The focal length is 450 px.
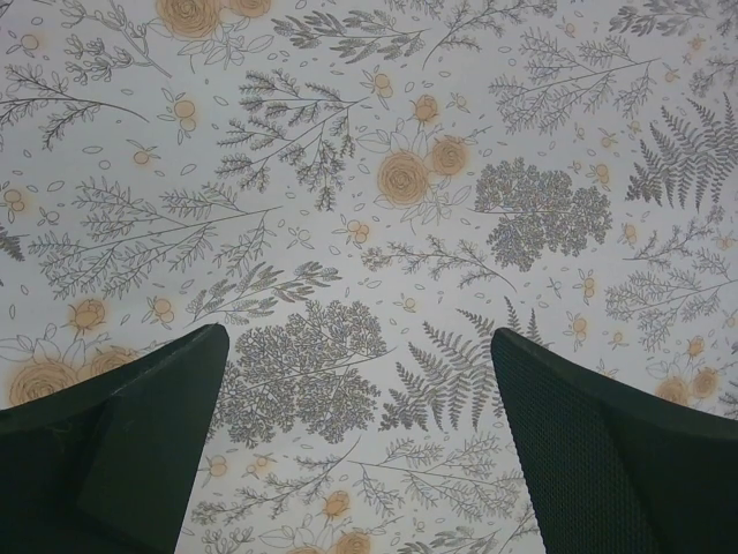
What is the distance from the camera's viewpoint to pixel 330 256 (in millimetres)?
326

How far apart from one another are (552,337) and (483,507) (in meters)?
0.15

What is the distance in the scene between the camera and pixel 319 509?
0.34 meters

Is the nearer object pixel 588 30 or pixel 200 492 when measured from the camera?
pixel 200 492

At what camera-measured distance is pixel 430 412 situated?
353 millimetres

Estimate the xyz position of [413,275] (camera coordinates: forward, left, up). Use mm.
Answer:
(343, -40, 5)

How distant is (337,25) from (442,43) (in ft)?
0.26

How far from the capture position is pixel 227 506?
319mm

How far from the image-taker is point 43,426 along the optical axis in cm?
6.8

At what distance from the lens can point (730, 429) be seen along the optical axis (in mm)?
70

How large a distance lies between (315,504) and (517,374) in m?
0.26

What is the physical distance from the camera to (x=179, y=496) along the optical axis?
0.376 ft

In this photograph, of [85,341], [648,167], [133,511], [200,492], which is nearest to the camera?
[133,511]

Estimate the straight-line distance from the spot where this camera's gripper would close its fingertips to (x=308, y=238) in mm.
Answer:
181

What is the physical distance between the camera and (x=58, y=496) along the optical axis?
69mm

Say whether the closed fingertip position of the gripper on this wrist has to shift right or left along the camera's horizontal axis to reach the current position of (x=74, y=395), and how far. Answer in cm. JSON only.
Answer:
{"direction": "left", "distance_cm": 5.4}

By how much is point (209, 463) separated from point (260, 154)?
21.7 centimetres

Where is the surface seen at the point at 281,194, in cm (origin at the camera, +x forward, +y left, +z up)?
(31.4, 5.4, 6.0)

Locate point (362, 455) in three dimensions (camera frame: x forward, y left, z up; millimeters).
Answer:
(342, -2, -132)

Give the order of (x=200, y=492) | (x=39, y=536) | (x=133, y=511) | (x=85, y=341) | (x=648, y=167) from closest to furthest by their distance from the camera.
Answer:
(x=39, y=536)
(x=133, y=511)
(x=85, y=341)
(x=200, y=492)
(x=648, y=167)

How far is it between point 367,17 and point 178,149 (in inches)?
6.41

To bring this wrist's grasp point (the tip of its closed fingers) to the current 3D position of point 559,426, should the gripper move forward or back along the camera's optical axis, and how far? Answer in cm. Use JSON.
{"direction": "back", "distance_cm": 5.1}

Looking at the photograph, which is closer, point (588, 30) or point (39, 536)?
point (39, 536)

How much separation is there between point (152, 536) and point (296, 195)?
0.25 meters

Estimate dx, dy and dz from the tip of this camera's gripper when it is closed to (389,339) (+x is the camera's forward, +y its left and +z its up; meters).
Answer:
(0.192, -0.023, -0.026)

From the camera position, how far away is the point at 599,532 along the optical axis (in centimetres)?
8.2

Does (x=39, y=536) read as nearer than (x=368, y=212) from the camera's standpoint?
Yes
